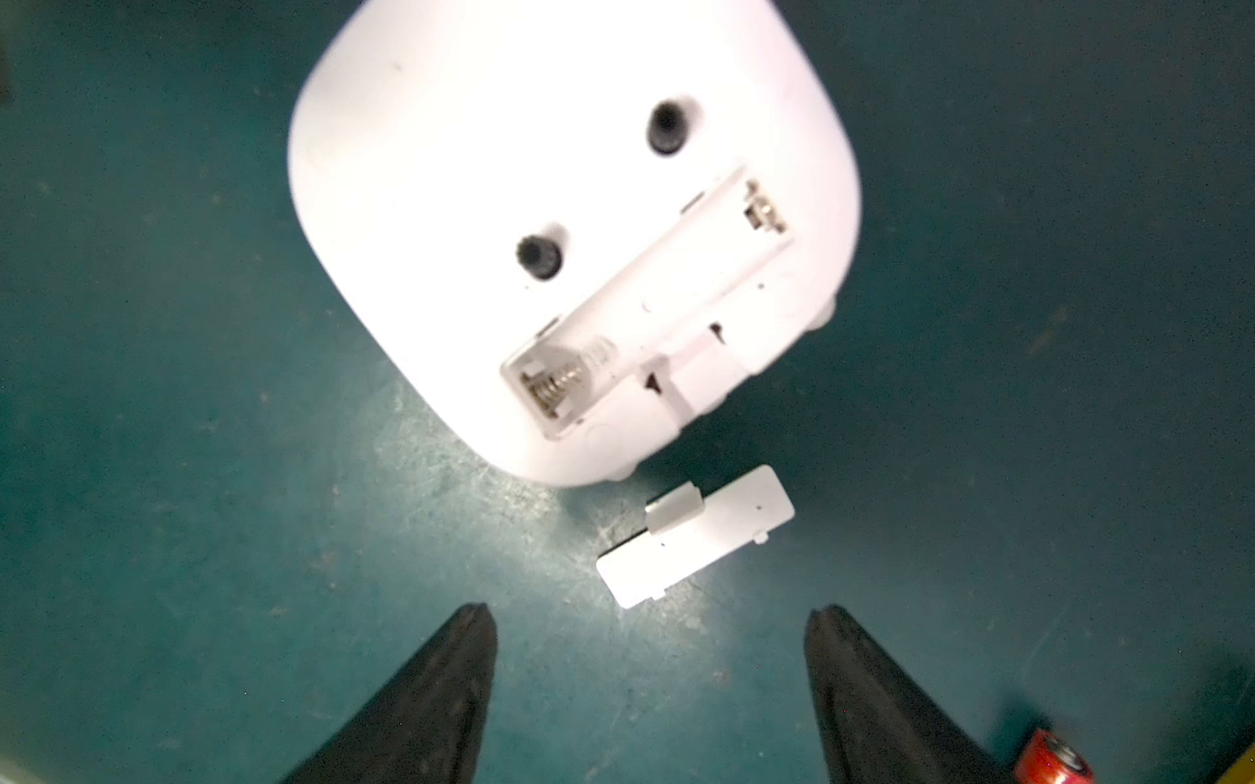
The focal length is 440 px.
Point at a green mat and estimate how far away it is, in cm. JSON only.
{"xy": [203, 475], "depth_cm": 14.3}
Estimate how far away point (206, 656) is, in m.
0.168
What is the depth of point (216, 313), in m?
0.124
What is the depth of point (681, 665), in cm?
13.8
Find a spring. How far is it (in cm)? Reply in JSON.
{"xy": [561, 387], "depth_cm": 11.4}
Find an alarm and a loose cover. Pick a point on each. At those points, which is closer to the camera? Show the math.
Alarm: pixel (556, 237), depth ≈ 9.7 cm
Loose cover: pixel (697, 536), depth ≈ 12.6 cm
Depths: 9.7 < 12.6
Answer: alarm
